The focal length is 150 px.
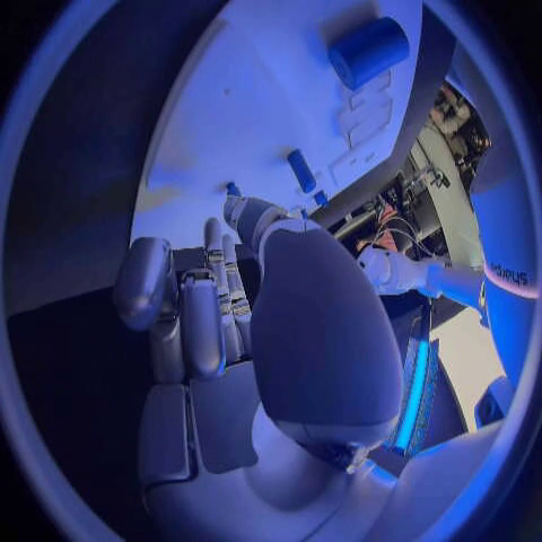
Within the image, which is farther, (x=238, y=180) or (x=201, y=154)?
(x=238, y=180)

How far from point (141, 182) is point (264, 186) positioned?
14.3cm

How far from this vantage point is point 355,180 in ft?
1.040

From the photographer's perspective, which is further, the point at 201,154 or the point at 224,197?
the point at 224,197

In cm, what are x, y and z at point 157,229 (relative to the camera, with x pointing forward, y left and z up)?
(14.4, 12.6, 3.7)

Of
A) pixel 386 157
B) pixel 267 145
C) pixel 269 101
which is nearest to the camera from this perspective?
pixel 269 101

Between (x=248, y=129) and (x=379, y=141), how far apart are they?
9.84 inches

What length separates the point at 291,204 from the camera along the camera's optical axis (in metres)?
0.286

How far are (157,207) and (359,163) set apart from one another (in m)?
0.329

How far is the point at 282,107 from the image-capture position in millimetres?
100

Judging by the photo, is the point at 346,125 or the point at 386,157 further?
the point at 386,157

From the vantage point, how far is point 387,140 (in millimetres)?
199

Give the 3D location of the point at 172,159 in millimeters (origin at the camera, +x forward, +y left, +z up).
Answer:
(91, 73, 67)

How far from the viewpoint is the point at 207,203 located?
0.159 metres

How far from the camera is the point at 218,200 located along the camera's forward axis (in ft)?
0.539

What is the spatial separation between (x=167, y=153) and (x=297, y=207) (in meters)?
0.262

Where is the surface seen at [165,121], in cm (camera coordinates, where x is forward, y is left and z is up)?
(6.6, 6.5, 7.6)

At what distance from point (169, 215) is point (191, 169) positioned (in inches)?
2.14

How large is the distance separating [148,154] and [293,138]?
135 mm

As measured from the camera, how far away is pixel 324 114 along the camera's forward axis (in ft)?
0.393

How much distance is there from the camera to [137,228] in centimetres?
12.2

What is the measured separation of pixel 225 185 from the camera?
0.489ft

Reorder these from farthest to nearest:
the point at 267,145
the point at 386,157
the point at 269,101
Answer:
the point at 386,157 → the point at 267,145 → the point at 269,101
